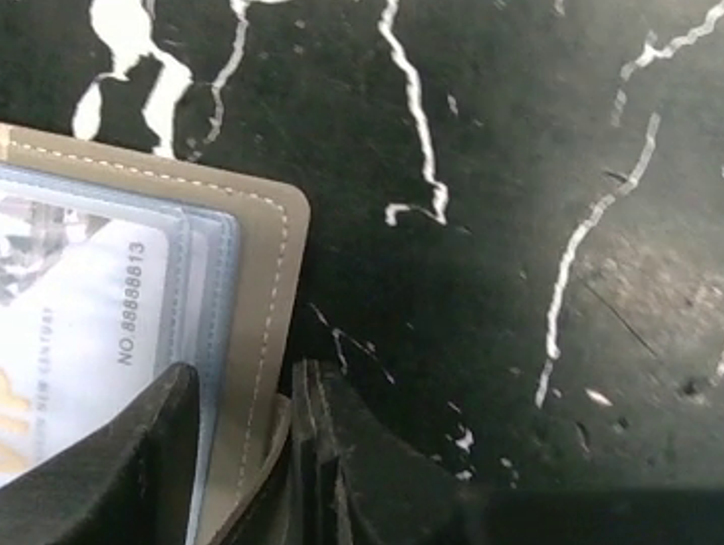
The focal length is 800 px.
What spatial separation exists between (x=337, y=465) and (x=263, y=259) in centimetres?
6.0

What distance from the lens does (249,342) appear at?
0.149 meters

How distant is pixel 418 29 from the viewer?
0.130 meters

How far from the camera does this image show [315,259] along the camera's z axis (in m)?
0.145

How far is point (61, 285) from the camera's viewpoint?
0.480ft

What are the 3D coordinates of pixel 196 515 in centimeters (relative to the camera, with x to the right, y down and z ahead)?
(-3.4, 5.0, 16.1)

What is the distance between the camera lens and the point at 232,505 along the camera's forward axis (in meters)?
0.161

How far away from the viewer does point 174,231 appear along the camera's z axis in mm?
142

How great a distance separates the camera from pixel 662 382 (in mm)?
144

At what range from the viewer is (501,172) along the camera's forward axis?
13.6 centimetres

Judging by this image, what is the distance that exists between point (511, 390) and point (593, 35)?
0.206 ft

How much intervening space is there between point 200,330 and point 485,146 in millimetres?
61

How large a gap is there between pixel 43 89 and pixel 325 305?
0.066m

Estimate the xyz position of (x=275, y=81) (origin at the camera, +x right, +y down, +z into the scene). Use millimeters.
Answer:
(-15, -33, 136)

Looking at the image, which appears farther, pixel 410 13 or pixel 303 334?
pixel 303 334

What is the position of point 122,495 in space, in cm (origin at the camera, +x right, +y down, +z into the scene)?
(-2.5, 2.3, 8.0)

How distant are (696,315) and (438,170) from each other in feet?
0.164

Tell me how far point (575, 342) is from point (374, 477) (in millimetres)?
67

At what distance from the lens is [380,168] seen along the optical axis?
138 millimetres
